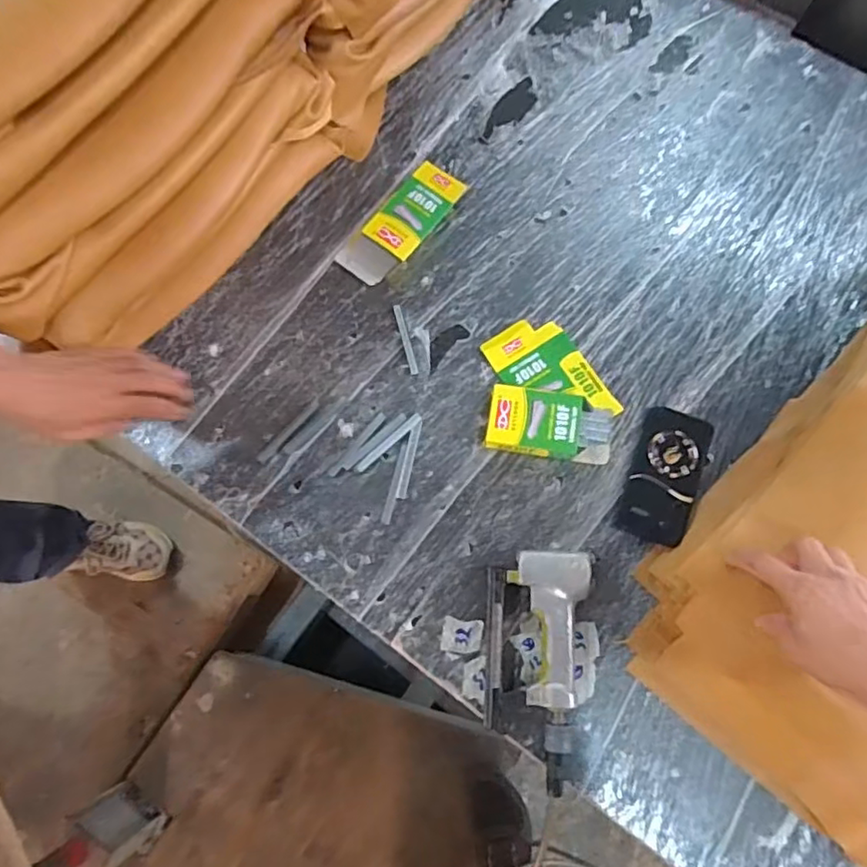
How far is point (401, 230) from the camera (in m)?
0.815
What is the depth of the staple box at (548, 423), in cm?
75.2
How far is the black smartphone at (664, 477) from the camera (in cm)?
74.7
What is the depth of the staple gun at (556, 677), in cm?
68.4
